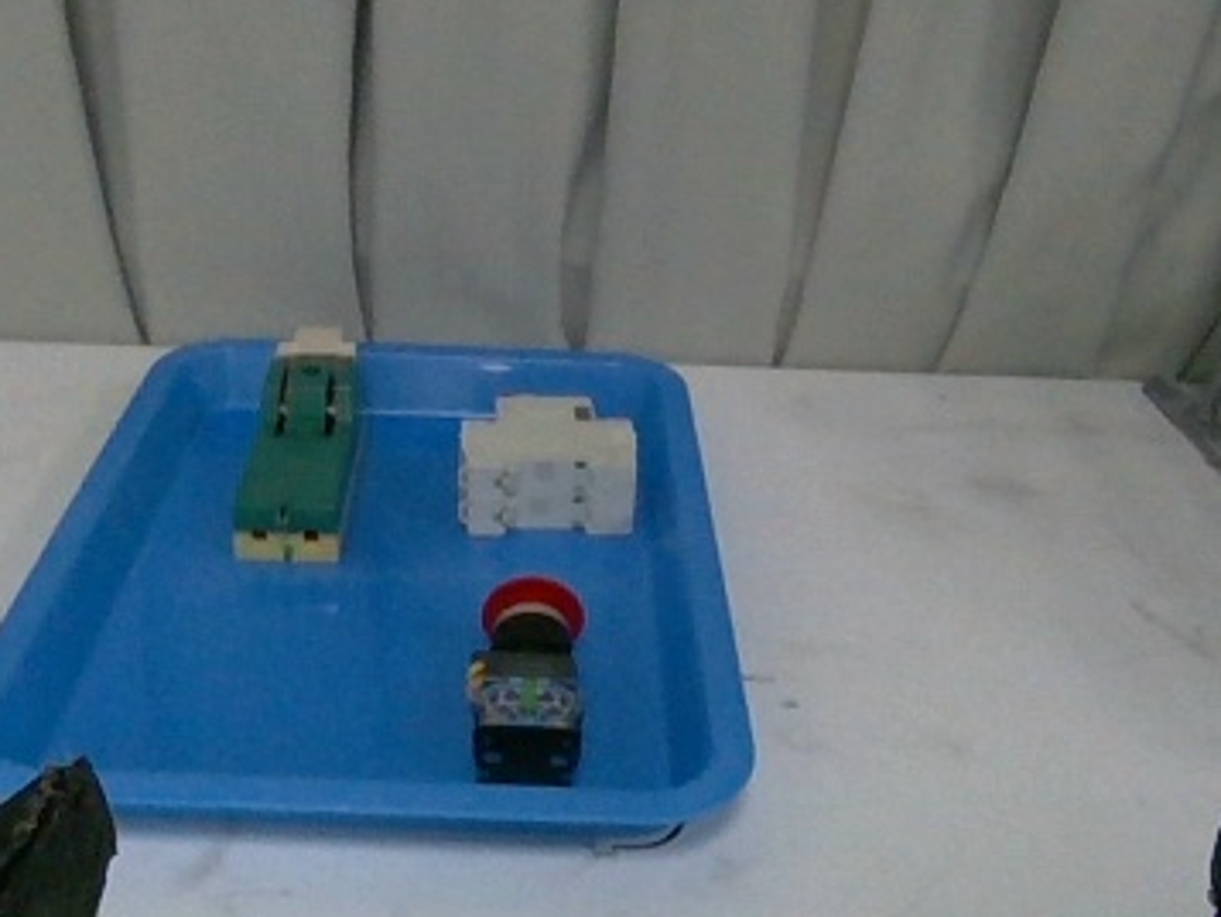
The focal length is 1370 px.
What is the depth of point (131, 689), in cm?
50.5
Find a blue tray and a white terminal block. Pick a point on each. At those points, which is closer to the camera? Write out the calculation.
Blue tray: pixel (230, 692), depth ≈ 50.5 cm
White terminal block: pixel (552, 463), depth ≈ 58.2 cm
Comparison: 50.5 < 58.2
Answer: blue tray
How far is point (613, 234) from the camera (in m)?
0.690
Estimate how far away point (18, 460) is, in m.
0.644
